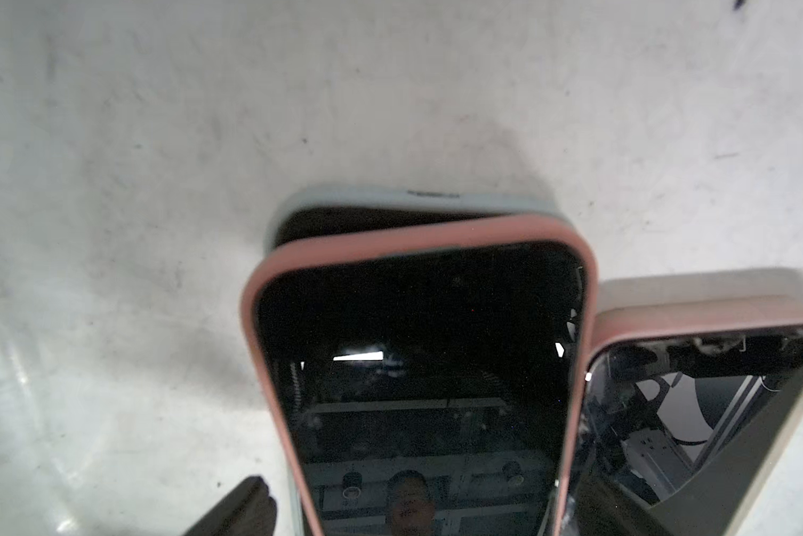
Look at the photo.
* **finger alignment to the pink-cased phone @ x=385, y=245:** Left: 0.006 m; up: 0.066 m.
